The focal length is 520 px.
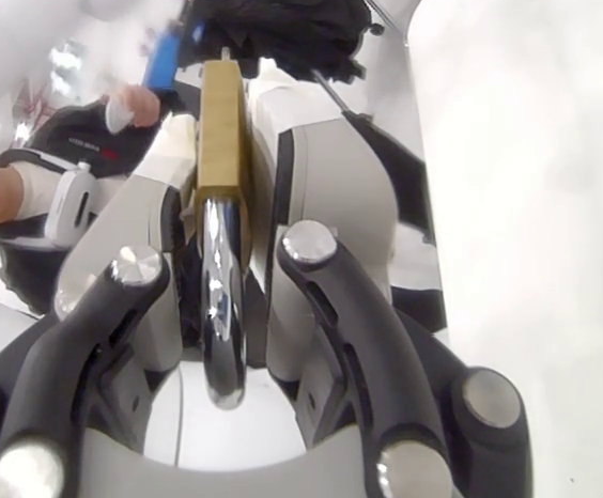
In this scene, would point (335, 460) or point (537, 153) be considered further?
point (537, 153)

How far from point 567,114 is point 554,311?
0.351 ft

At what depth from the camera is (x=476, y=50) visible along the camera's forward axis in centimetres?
39.9

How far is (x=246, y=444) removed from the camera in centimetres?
38.6

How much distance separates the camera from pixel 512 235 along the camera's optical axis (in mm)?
322

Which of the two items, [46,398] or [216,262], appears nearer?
[46,398]

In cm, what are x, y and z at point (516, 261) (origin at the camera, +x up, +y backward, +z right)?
(-0.6, -31.5, 12.2)

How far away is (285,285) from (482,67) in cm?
35.7

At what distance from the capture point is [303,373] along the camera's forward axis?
0.314 feet

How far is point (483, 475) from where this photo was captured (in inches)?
2.96

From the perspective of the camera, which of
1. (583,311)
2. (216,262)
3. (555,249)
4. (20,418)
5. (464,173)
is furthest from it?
(464,173)

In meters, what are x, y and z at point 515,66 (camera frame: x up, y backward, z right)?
(0.121, -0.345, 0.145)

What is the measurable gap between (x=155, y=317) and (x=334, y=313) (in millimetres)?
28

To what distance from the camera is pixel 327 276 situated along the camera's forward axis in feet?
0.278

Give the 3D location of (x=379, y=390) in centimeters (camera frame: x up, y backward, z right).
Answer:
(-1.8, -7.3, 1.0)

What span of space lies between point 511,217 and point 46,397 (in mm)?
305

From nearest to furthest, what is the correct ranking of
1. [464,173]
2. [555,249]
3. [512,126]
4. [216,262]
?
[216,262] → [555,249] → [512,126] → [464,173]

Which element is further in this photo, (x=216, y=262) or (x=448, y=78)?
(x=448, y=78)

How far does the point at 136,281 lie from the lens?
82 mm

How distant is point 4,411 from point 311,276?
4.9 cm

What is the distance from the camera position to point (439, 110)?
43.9 centimetres

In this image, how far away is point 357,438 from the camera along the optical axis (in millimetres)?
72

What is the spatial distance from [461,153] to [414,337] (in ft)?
1.077
